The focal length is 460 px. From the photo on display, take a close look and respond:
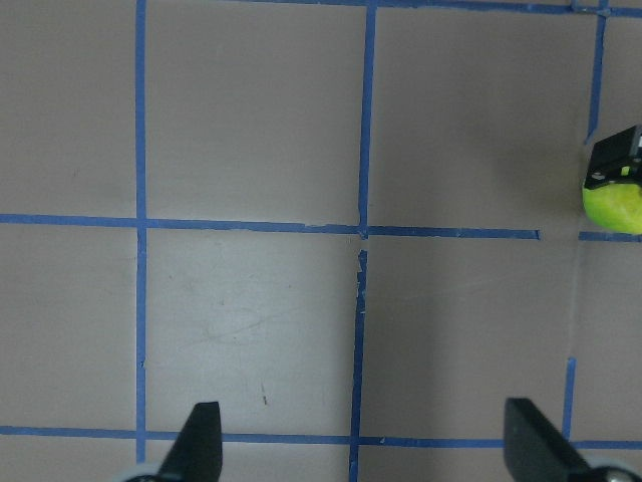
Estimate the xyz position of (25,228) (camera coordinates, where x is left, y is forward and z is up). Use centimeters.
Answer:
(32.5, 50.1, 1.3)

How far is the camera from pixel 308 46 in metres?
0.486

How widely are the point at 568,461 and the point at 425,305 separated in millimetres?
408

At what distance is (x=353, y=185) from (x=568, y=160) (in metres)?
0.232

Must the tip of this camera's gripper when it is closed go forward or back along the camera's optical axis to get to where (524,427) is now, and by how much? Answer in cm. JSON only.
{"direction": "back", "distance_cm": 3.0}

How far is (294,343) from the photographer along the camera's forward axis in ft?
1.696

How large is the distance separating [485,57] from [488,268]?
22.5 cm

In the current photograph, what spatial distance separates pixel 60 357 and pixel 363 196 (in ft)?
1.251

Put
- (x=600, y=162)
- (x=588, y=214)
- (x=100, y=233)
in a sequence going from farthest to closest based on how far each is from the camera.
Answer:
1. (x=100, y=233)
2. (x=588, y=214)
3. (x=600, y=162)

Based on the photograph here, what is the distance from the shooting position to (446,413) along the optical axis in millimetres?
526

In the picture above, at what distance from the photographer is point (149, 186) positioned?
0.499 meters

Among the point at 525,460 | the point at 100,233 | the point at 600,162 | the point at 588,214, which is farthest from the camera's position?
the point at 100,233

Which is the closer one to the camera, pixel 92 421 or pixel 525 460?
pixel 525 460

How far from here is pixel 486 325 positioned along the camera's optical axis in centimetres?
51.6

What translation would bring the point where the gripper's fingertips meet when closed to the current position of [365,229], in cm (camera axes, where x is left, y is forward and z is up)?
(-3.2, 34.5, 7.0)

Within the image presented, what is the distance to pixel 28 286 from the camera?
508 mm

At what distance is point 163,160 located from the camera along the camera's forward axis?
496mm

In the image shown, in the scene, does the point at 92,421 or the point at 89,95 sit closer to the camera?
the point at 89,95

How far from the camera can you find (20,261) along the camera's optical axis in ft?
1.656

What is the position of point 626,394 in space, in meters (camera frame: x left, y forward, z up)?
(-0.342, 0.525, -0.175)

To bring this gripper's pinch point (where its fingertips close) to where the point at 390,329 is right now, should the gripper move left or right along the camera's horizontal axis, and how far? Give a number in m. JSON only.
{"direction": "right", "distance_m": 0.061}

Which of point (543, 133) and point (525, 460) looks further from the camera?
point (543, 133)

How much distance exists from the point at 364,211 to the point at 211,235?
0.169 m

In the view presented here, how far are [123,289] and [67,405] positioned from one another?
5.88 inches

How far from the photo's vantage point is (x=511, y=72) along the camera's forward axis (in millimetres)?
490

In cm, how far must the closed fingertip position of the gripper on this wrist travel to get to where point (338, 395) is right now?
38.1

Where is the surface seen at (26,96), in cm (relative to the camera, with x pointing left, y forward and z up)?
(31.6, 48.8, 15.1)
